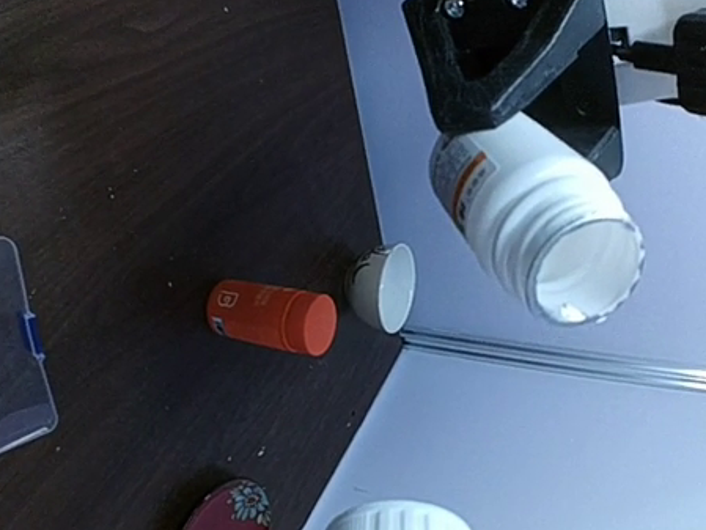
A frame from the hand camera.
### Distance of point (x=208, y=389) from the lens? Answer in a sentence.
From where the picture was taken, point (x=208, y=389) is about 47.7 centimetres away.

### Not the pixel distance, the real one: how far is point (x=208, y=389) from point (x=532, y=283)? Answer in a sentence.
As the crow flies, point (x=208, y=389) to point (x=532, y=283) is 43.4 centimetres.

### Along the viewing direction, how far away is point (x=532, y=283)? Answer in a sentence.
The camera is separated from point (x=532, y=283) by 9.2 centimetres.

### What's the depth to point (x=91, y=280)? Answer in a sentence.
The camera's distance to point (x=91, y=280) comes out to 35.2 centimetres.

